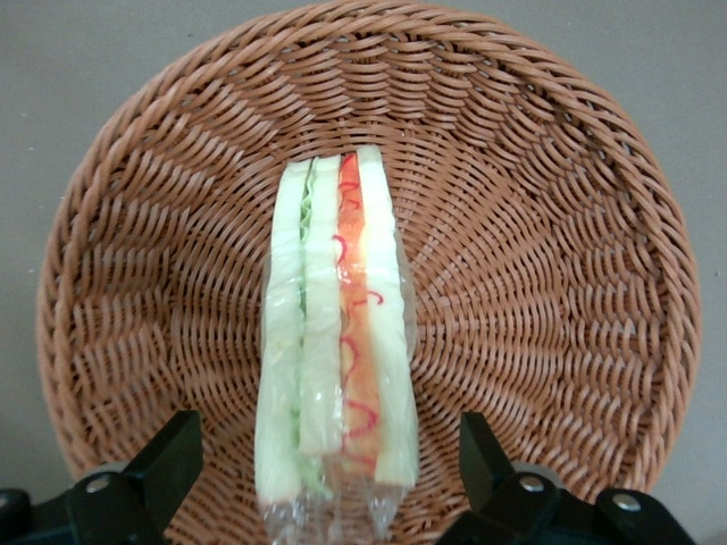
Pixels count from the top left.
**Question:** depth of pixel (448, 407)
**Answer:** approx. 243 mm

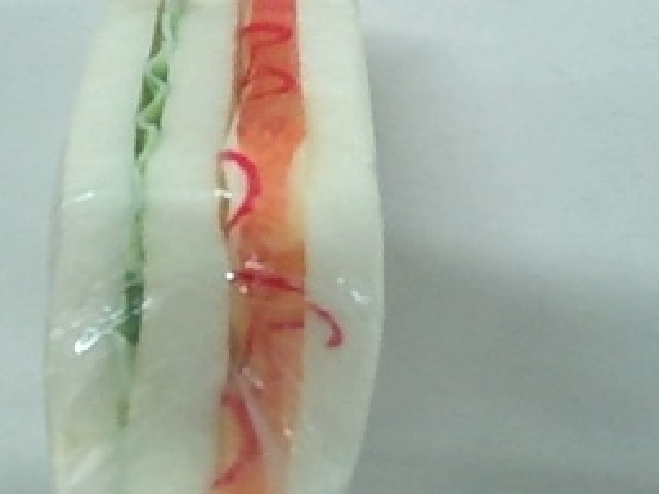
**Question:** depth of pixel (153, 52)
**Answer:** approx. 148 mm

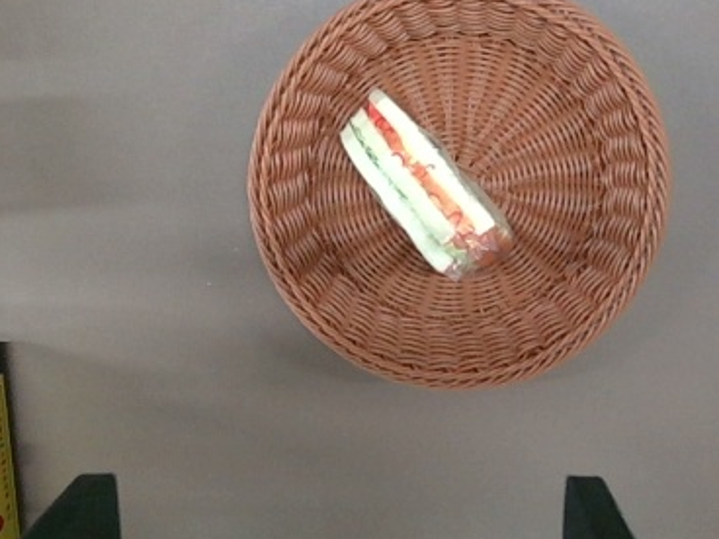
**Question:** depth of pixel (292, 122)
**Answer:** approx. 537 mm

